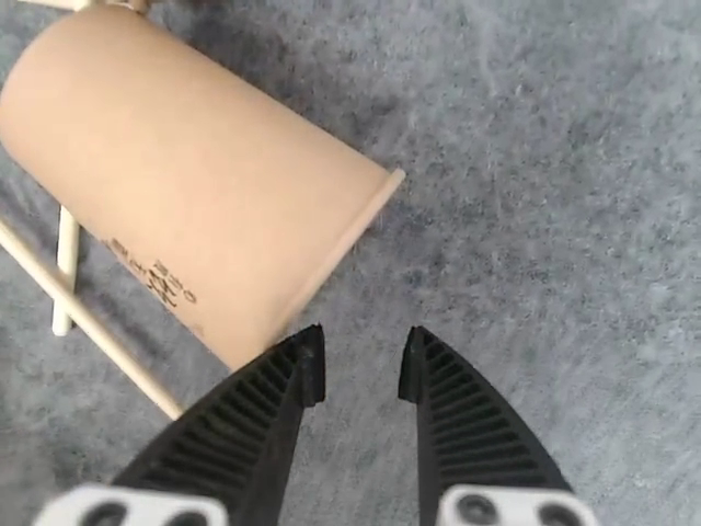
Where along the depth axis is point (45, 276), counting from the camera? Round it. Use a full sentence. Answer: Point (45, 276) sits 17 centimetres from the camera.
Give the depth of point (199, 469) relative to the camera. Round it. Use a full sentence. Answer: The picture puts point (199, 469) at a depth of 8 centimetres.
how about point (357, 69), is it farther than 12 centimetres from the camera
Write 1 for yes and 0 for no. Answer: 1
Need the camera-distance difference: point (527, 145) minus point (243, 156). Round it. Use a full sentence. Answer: The depth of point (527, 145) minus the depth of point (243, 156) comes out to 7 centimetres.
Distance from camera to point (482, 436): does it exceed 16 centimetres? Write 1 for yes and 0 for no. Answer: 0
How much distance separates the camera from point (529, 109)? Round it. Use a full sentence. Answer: Point (529, 109) lies at roughly 18 centimetres from the camera.
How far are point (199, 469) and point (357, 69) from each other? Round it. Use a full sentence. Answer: Point (357, 69) lies at a distance from point (199, 469) of about 14 centimetres.
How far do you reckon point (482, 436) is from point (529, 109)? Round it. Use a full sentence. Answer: distance from point (482, 436) to point (529, 109) is roughly 13 centimetres
